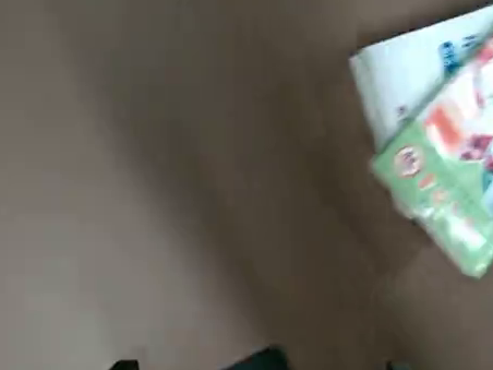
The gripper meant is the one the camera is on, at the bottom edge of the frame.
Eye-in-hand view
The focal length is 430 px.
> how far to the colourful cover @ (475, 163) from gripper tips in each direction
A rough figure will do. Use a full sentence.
Using the gripper's own axes, the move from the fingertips to the colourful cover @ (475, 163) is 8 inches right, 3 inches up and 11 inches forward.
